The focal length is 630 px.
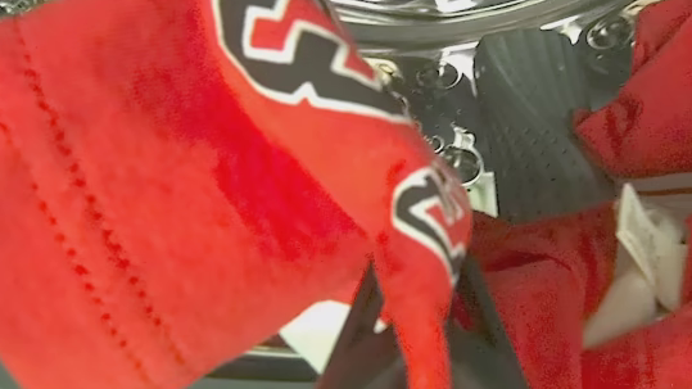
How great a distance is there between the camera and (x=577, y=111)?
284mm

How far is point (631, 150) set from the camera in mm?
239

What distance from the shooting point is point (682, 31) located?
0.232 meters

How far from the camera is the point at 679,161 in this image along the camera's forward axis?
222 mm

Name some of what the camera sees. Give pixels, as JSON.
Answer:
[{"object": "clothes", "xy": [125, 185]}]

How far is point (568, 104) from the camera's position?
28.9 centimetres

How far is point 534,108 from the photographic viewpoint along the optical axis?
0.965ft

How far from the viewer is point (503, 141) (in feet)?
0.984
